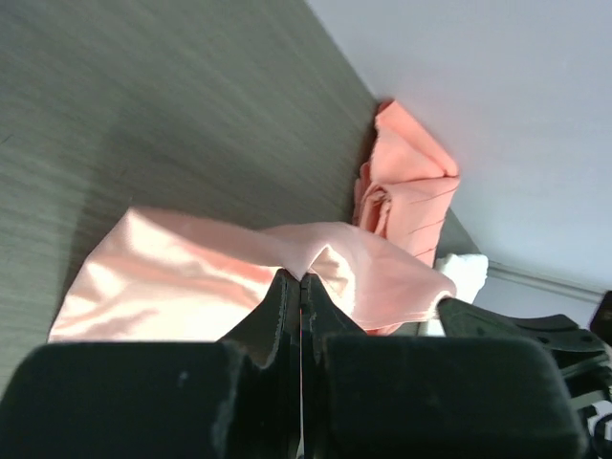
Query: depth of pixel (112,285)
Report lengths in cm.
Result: It's 24.3 cm away.
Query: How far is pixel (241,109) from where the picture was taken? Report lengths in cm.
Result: It's about 30.6 cm away.
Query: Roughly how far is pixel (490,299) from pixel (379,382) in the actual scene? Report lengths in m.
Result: Best guess: 0.986 m.
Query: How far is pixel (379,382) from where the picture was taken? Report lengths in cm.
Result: 3.2 cm.
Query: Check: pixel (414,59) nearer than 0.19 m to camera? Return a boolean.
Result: false
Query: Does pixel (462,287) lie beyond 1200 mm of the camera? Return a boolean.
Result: false
